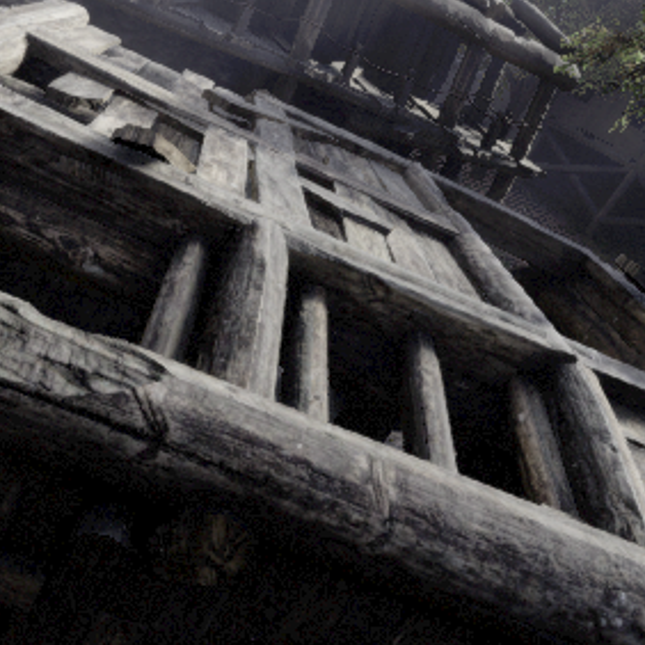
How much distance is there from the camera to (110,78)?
6.03 m

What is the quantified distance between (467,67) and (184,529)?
649 inches

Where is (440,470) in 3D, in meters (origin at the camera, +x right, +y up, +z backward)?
(0.47, -0.62, -3.13)

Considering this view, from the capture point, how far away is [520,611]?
3007 millimetres

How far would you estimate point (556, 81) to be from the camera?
1863cm

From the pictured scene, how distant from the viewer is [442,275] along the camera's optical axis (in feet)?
19.4

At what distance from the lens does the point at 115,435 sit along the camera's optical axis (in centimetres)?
248

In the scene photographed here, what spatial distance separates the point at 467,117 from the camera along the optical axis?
68.3 feet

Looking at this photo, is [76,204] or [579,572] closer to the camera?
[579,572]

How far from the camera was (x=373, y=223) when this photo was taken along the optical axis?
594cm

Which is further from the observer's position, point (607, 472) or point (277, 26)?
point (277, 26)

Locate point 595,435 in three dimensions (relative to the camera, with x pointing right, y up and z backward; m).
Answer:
(1.55, -0.68, -4.57)

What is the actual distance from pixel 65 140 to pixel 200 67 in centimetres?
1334

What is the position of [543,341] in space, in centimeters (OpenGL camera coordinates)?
(140, -14, -512)

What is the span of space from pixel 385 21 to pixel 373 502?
20.3 m

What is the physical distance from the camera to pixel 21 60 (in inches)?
226

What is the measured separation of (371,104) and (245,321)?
45.2ft

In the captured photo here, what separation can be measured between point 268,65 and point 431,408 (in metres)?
12.1

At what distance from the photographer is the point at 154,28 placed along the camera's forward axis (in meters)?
15.7

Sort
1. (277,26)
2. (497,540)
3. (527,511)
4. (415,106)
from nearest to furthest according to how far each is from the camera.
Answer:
(497,540) < (527,511) < (277,26) < (415,106)

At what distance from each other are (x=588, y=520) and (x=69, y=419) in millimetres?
2917

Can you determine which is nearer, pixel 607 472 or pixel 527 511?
pixel 527 511

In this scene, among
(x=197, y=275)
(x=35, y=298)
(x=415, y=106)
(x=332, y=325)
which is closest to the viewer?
(x=197, y=275)
